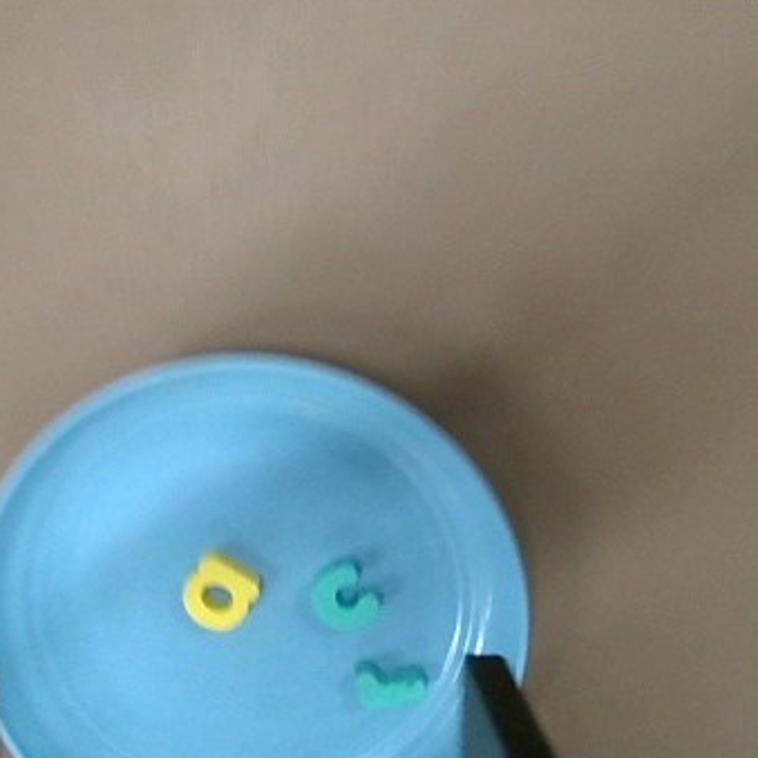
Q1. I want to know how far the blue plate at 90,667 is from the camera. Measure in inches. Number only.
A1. 12.8

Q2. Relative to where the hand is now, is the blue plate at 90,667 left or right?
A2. left

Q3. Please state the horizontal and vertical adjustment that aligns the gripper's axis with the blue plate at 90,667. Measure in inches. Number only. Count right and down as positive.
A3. (-2.5, 2.8)

